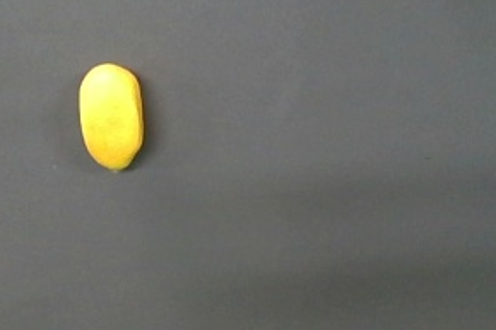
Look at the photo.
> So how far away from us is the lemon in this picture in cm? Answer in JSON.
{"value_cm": 52.5}
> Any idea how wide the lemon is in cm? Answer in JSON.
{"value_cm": 5.2}
